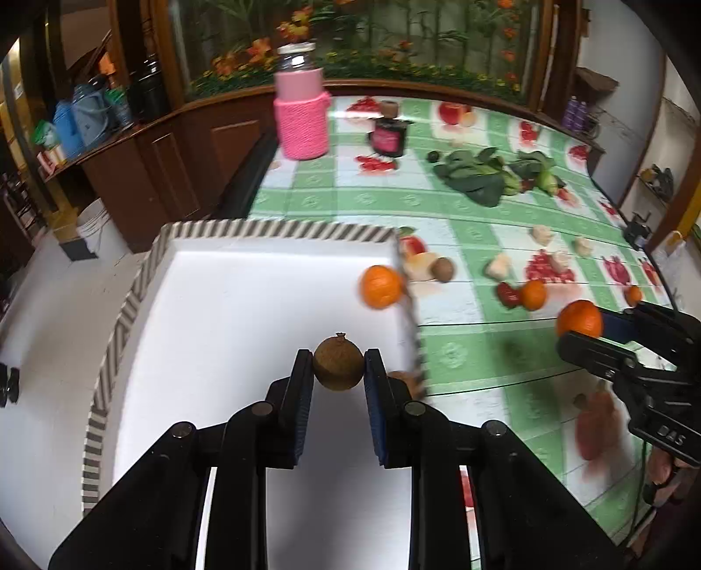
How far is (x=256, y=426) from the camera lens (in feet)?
0.229

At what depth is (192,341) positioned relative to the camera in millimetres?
190

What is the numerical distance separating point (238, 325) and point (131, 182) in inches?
52.37

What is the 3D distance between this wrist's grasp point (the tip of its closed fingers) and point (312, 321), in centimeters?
8.2

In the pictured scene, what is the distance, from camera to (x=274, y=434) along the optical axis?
0.238ft

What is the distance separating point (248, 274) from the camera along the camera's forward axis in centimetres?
23.3

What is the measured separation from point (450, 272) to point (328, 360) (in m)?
0.167

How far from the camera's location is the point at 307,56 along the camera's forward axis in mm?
267

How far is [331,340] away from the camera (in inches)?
4.60

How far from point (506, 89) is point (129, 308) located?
162.9 centimetres

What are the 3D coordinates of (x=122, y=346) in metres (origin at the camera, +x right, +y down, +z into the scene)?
(-0.165, 0.045, 0.155)

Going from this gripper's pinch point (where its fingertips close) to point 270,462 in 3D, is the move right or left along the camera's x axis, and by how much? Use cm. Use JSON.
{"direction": "left", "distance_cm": 2.0}

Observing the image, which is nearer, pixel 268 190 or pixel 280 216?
pixel 280 216

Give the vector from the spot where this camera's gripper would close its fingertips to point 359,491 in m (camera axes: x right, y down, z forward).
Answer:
(0.014, 0.093, 0.004)

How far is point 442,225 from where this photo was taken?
290 millimetres

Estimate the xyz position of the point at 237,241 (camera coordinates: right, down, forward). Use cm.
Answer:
(-9.4, -4.3, 23.8)

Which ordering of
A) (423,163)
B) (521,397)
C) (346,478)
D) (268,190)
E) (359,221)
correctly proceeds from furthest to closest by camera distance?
(423,163), (268,190), (359,221), (521,397), (346,478)

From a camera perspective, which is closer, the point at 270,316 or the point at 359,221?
the point at 270,316

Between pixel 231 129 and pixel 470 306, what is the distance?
4.093 feet

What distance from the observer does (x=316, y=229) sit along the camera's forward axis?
0.232 metres

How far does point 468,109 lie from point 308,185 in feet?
1.319

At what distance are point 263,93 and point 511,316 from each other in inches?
46.57

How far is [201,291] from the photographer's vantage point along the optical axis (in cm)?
21.8

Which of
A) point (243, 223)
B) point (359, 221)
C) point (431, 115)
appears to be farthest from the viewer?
point (431, 115)

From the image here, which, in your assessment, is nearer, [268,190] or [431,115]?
[268,190]

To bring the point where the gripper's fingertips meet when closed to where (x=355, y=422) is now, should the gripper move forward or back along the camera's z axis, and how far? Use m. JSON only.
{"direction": "forward", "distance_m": 0.033}

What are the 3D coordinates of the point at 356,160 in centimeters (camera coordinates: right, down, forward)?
(2.8, -19.5, 38.4)
